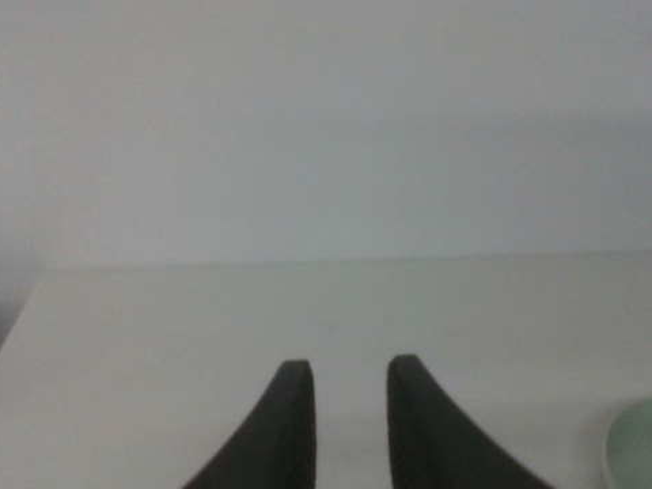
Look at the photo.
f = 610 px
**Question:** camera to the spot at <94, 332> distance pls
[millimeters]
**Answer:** About 563 mm.

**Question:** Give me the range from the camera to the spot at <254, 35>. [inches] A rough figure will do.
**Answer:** About 22 in.

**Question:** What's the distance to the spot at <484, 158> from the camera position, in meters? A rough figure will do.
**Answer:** About 0.62 m.

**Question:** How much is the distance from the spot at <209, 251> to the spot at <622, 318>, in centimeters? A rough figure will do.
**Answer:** About 42 cm.

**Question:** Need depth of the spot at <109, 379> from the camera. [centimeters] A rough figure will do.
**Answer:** About 50 cm.

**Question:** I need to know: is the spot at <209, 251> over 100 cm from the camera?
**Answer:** No.

